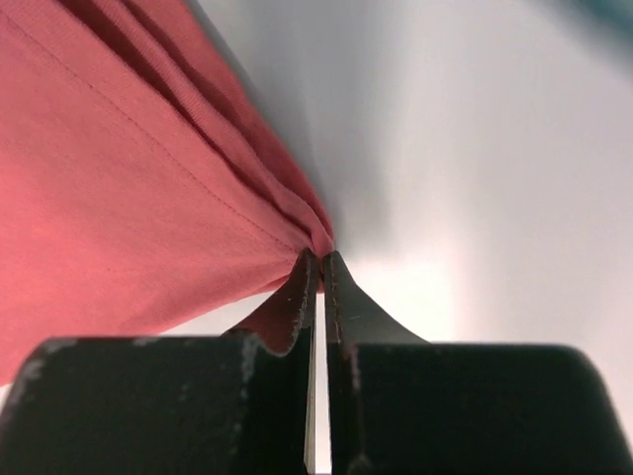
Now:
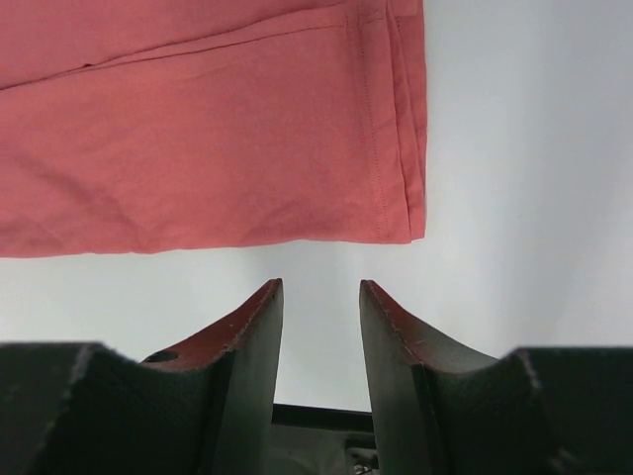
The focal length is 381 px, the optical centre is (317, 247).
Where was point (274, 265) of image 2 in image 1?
hidden
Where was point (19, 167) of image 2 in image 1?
out of view
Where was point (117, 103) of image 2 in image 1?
out of view
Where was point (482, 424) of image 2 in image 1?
on the gripper
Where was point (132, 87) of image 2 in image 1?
out of view
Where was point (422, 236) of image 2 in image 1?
hidden
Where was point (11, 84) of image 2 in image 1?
out of view
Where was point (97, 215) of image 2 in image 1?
hidden
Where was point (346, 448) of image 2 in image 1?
out of view
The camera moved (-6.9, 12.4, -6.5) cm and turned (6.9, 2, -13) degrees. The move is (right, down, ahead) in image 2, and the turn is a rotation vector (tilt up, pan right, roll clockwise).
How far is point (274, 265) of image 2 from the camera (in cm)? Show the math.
Match in image 1: hidden, so can't triangulate
Estimated depth ≈ 32.4 cm
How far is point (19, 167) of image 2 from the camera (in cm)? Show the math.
Match in image 1: out of view, so can't triangulate
Estimated depth ≈ 30.9 cm
